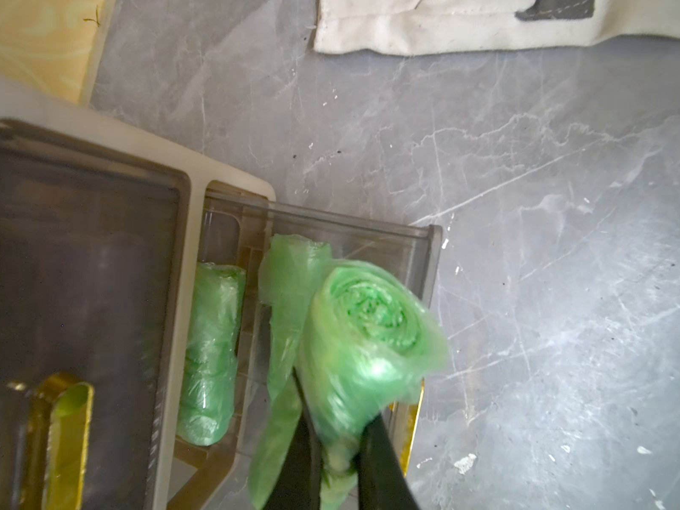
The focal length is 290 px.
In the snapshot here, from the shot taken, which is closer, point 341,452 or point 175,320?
point 341,452

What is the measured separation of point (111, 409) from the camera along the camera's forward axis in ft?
0.368

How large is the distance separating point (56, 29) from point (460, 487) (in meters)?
0.477

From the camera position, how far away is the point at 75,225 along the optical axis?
88mm

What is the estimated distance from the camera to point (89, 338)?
0.326ft

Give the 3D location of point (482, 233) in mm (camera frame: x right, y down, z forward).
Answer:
(88, -13, 179)

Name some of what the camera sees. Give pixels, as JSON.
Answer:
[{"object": "green roll", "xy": [365, 335]}, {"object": "open drawer", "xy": [425, 266]}]

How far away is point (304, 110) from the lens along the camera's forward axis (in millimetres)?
200

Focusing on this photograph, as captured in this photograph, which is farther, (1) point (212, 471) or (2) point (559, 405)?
(1) point (212, 471)

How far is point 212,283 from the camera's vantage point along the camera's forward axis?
16.1cm

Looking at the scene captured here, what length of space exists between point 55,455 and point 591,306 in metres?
0.248

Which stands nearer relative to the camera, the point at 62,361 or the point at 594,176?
the point at 62,361

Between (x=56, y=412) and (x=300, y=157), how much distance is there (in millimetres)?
172

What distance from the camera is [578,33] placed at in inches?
6.12

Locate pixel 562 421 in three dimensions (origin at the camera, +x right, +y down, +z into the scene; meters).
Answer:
(0.132, 0.092, 0.174)

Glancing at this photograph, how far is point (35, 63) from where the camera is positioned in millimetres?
246

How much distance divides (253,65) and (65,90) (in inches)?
8.20

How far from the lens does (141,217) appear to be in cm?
10.9
